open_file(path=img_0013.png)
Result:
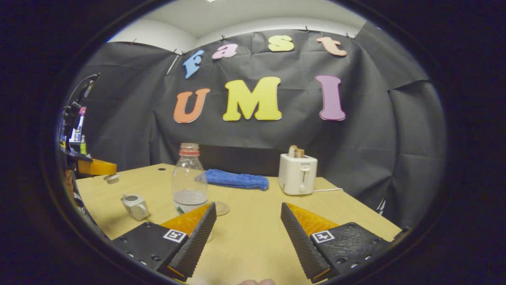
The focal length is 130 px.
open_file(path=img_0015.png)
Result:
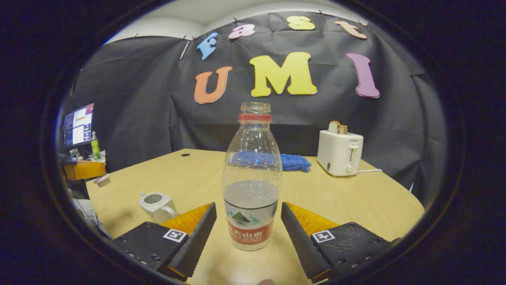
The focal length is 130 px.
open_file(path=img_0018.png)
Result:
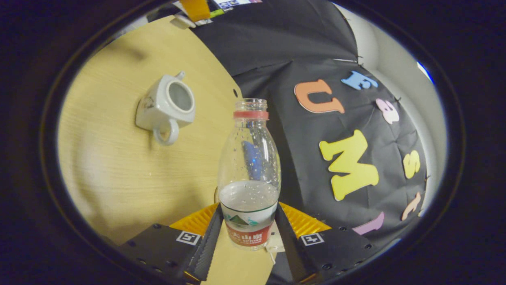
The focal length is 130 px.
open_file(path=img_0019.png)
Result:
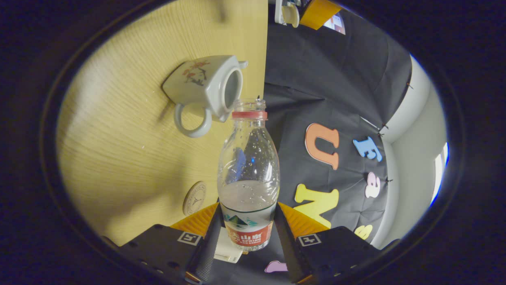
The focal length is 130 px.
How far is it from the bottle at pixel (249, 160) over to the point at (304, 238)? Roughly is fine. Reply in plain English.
Around 0.08 metres, point to point.
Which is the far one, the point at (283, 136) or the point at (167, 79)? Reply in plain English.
It would be the point at (283, 136).
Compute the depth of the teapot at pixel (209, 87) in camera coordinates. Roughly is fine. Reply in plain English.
Close to 0.09 metres.
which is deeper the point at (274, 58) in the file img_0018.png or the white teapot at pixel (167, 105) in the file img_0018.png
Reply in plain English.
The point at (274, 58) in the file img_0018.png is deeper.
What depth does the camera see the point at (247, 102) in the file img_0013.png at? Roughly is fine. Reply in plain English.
Depth: 0.74 metres.
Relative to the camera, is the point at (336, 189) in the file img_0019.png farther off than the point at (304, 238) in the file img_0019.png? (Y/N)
Y
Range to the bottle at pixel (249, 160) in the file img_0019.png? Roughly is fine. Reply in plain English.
0.10 metres.
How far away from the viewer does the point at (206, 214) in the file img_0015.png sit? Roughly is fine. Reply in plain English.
The camera is 0.11 metres from the point at (206, 214) in the file img_0015.png.
